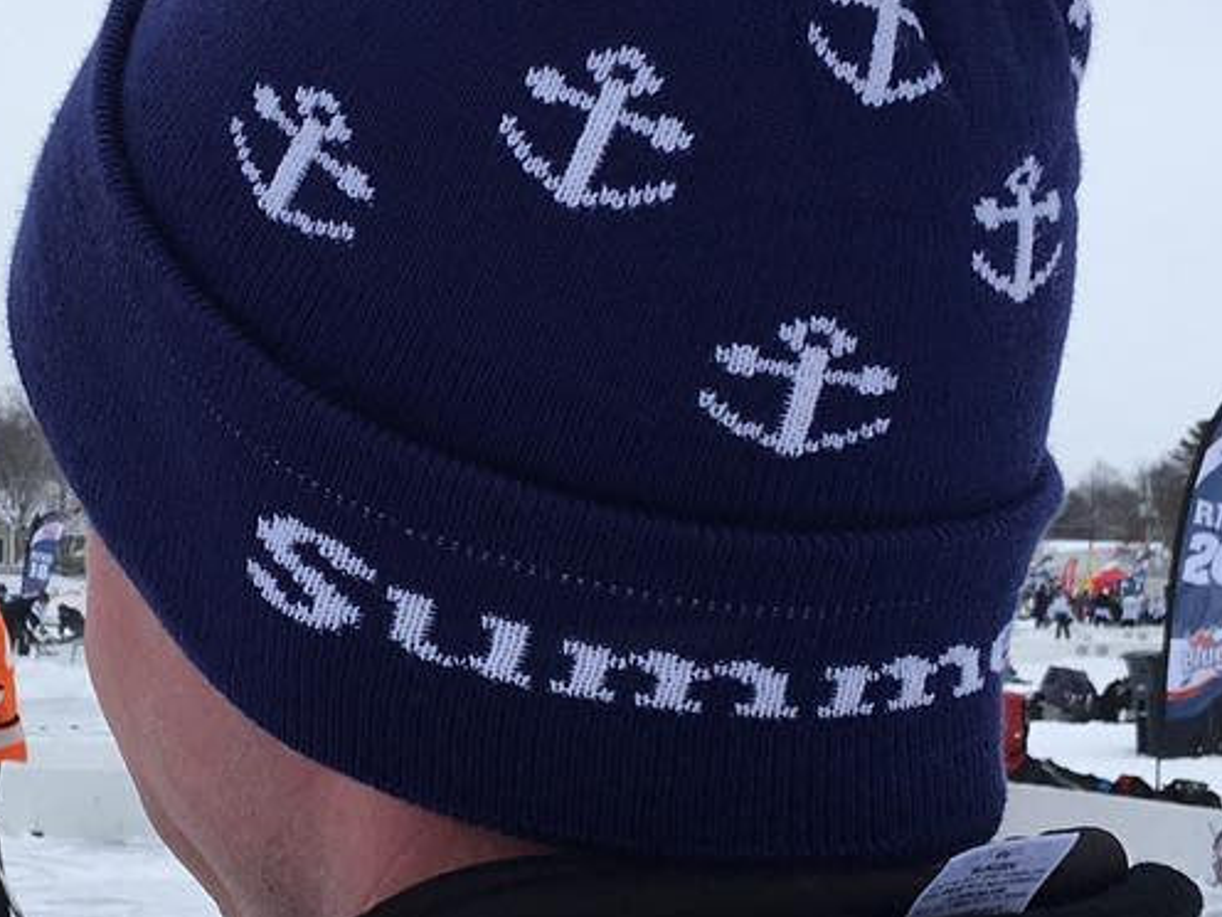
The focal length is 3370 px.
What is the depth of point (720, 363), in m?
0.654
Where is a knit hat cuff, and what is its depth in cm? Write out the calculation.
Pixel: (498, 578)
Endpoints: (11, 321), (994, 824)
Apparent span = sqrt((994 - 11)**2 + (824 - 321)**2) = 1104 px
Real span ~ 22.0 cm
Distance = focal length * real span / apparent span = 3370 * 22.0 / 1104 = 67.2 cm
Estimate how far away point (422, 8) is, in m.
0.681
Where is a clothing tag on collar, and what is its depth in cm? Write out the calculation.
Pixel: (994, 878)
Endpoints: (907, 915), (1077, 836)
Apparent span = sqrt((1077 - 907)**2 + (915 - 836)**2) = 187 px
Real span ~ 3.6 cm
Distance = focal length * real span / apparent span = 3370 * 3.6 / 187 = 64.9 cm
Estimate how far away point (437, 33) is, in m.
0.677
